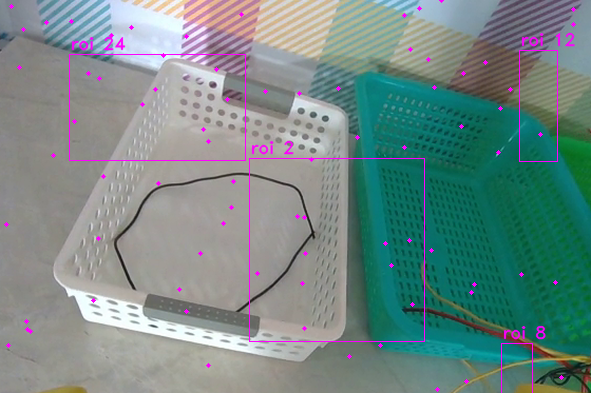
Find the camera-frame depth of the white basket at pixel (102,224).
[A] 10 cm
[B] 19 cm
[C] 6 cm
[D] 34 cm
[D] 34 cm
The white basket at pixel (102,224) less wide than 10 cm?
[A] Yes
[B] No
[B] No
